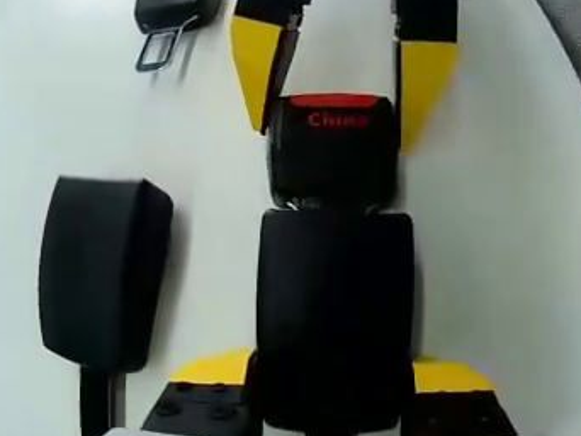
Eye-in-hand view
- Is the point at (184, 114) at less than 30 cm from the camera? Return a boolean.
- True
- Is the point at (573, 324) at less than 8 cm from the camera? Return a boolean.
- False
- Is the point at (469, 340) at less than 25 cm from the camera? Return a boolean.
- True
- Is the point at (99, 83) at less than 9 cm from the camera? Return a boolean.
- False
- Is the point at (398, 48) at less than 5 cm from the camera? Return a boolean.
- False
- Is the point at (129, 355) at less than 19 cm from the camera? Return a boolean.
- True
